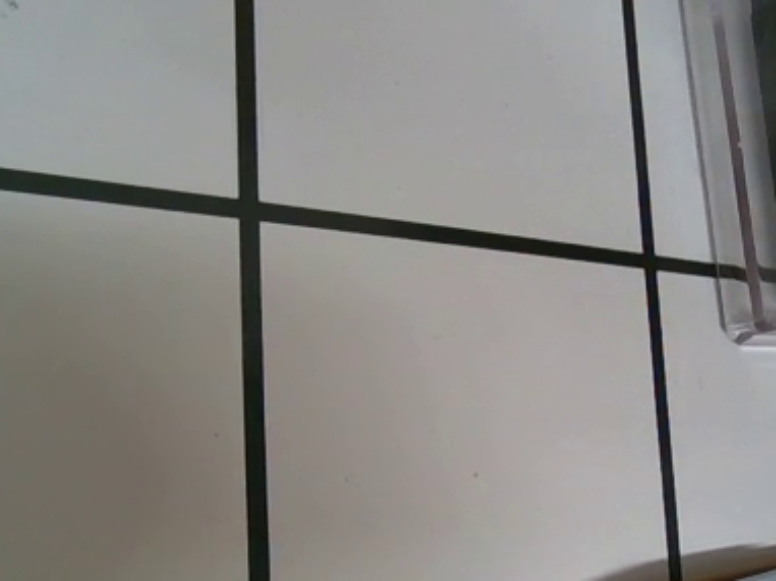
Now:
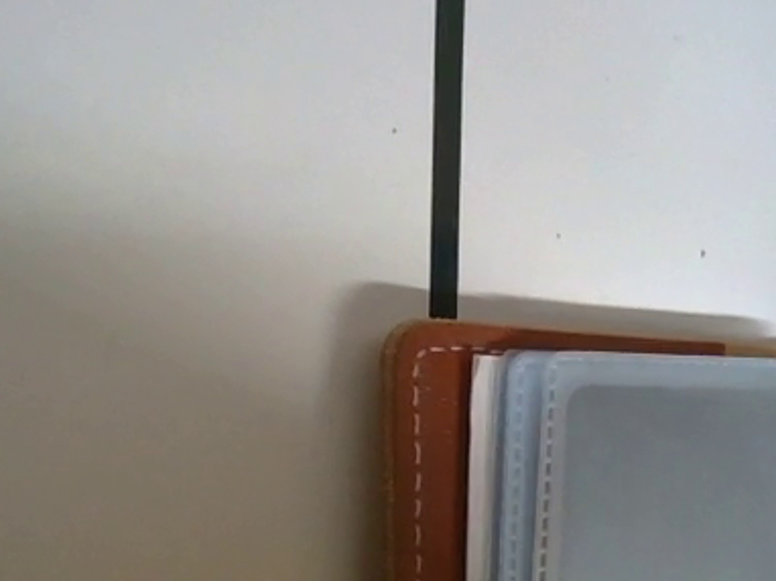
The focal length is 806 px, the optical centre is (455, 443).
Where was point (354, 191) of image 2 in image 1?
[189, 475]
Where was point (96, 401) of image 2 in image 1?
out of view
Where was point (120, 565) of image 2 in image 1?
out of view
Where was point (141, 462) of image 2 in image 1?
out of view
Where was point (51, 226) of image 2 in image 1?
out of view
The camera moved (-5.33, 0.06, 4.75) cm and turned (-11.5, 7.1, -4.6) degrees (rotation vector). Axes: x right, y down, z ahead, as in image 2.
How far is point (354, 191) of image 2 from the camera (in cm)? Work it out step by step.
Match in image 1: (189, 475)
Lens distortion: small
Corrected for the turn = (189, 475) rotated by (11.5, -7.1, 4.6) degrees = (72, 282)
Disparity in x = 72 − 354 = -282 px
Pixels from centre = 72 − 455 = -383 px
Depth = (focal length × move right − pixels from centre × move ahead) ÷ disparity = (806 × (-5.33) − (-383) × 4.75) ÷ (-282) = (-4295.98 − (-1819.25)) ÷ (-282) = -2476.73 ÷ (-282) = 8.8 cm
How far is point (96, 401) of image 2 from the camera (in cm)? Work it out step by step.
Match in image 1: out of view, so can't triangulate
Depth by eye ≈ 7.5 cm
